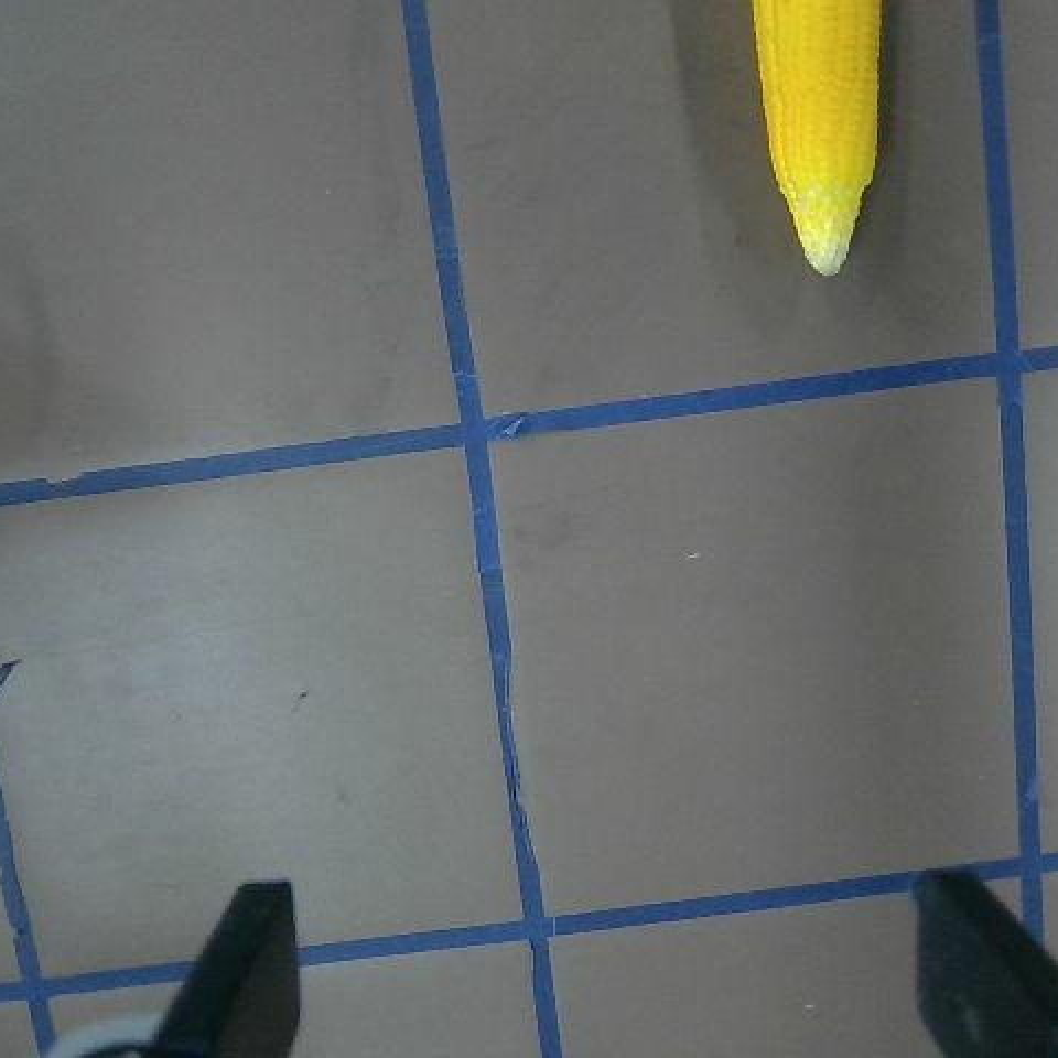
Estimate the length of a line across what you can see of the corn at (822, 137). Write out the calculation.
Real size ≈ 3.9 cm
Opposite edges: (770, 137), (873, 137)
Size in pixels = 873 - 770 = 103 px
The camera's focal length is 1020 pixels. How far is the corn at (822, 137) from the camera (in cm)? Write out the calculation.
Distance from the camera = focal length × real size / size in pixels = 1020 × 3.9 / 103 = 38.6 cm
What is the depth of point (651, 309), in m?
0.441
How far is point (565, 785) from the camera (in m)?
0.479
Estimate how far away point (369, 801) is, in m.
0.480
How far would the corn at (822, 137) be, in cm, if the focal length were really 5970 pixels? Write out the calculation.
Distance from the camera = focal length × real size / size in pixels = 5970 × 3.9 / 103 = 226.0 cm
